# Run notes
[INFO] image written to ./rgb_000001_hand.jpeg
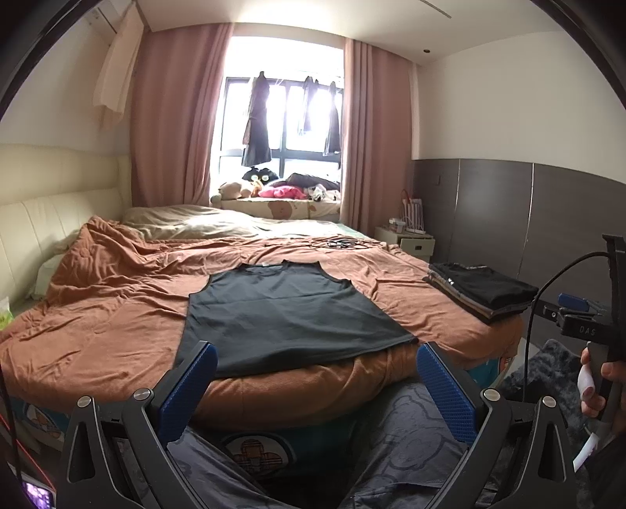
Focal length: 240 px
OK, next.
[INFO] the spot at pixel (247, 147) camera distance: 1.89 m
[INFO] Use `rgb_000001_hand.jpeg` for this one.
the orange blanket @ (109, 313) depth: 0.50 m
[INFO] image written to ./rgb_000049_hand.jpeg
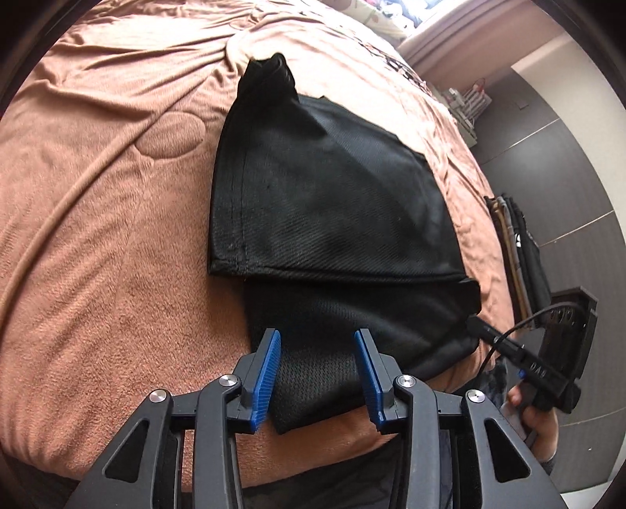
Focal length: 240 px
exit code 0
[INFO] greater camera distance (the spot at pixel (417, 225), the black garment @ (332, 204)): The spot at pixel (417, 225)
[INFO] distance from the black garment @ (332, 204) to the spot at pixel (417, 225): 0.10 m
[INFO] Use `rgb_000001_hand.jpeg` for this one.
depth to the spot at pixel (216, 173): 1.80 m
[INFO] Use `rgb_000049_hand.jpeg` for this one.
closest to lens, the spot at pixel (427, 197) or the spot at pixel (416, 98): The spot at pixel (427, 197)
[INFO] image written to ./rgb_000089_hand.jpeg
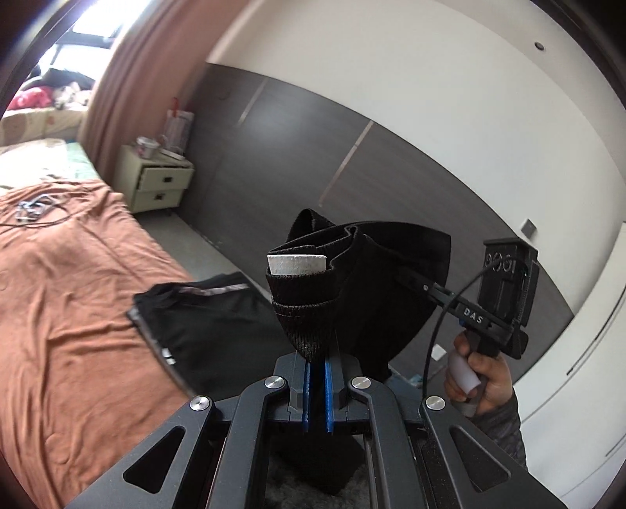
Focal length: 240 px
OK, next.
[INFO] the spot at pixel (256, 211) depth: 1.30 m
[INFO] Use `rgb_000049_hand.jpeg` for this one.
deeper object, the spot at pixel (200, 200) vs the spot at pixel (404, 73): The spot at pixel (404, 73)
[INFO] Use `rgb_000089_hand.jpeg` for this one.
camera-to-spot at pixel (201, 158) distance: 1.29 m
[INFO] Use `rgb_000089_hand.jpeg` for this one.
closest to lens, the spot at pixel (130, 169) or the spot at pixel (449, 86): The spot at pixel (449, 86)
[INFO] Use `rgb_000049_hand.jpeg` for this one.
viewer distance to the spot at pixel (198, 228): 0.13 m
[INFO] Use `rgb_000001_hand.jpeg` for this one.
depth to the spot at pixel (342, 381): 0.40 m
